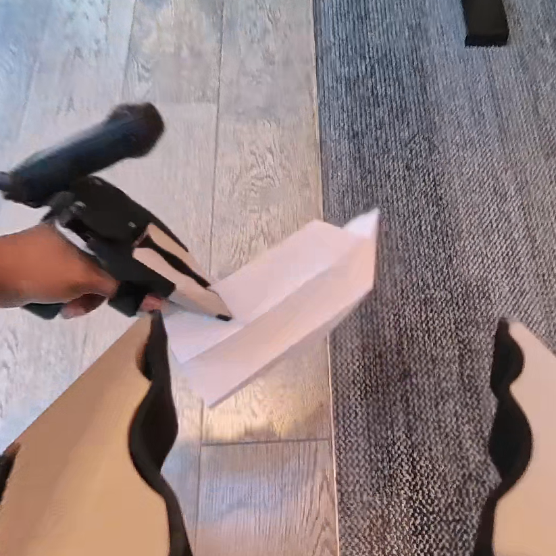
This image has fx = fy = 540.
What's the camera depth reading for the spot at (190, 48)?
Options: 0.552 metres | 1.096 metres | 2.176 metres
1.096 metres
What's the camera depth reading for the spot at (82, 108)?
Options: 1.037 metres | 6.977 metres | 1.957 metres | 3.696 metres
1.037 metres
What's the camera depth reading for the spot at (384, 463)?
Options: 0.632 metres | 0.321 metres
0.632 metres
